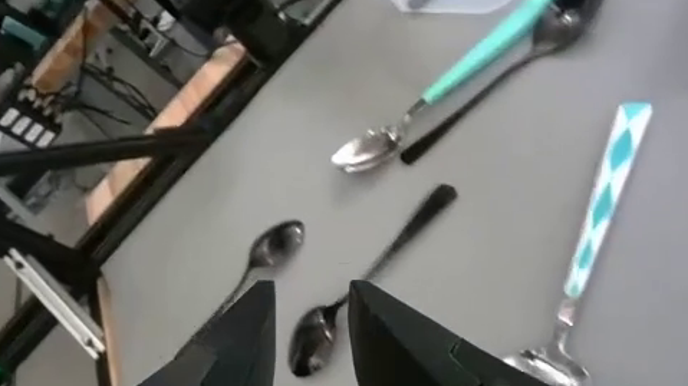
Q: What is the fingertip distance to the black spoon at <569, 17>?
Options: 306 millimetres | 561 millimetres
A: 306 millimetres
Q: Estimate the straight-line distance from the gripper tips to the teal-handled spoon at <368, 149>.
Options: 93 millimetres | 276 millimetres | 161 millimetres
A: 276 millimetres
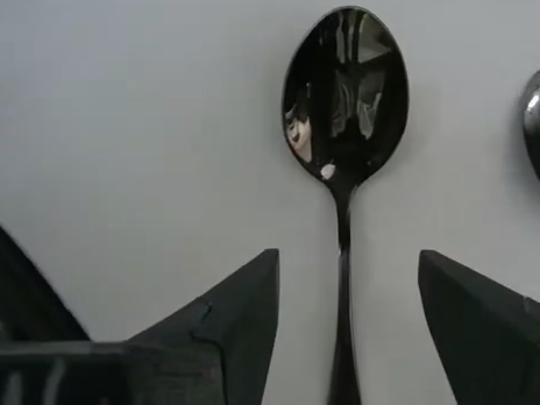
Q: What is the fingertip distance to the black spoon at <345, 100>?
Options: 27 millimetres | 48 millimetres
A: 48 millimetres
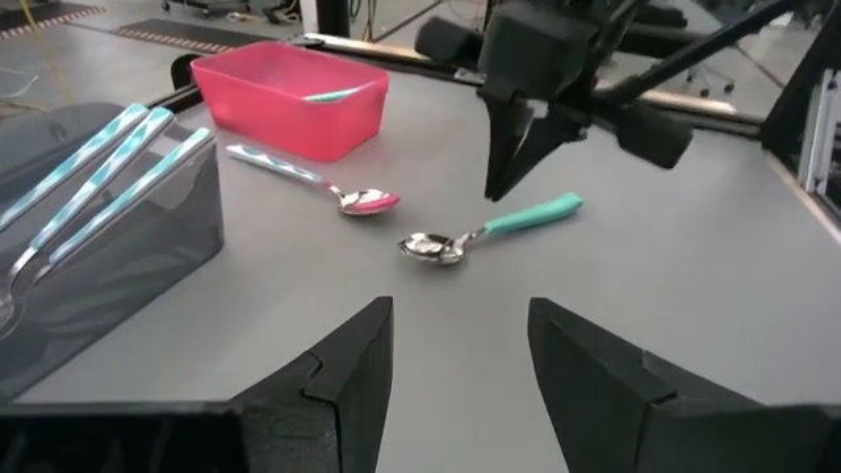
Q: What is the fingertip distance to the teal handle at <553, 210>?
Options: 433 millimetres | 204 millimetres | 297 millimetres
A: 297 millimetres
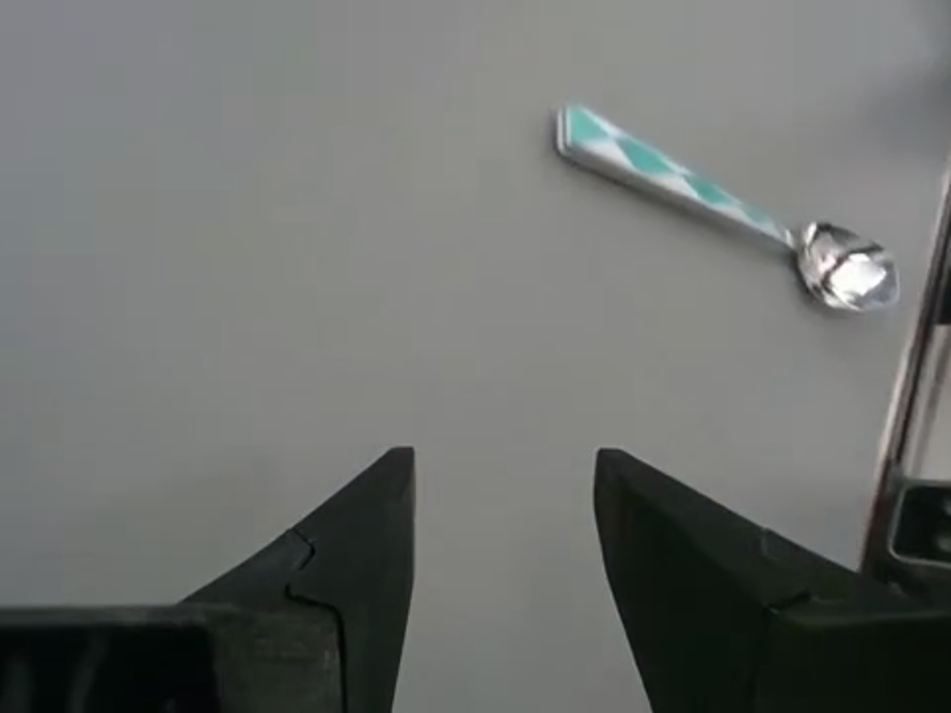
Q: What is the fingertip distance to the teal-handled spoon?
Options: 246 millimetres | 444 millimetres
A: 246 millimetres
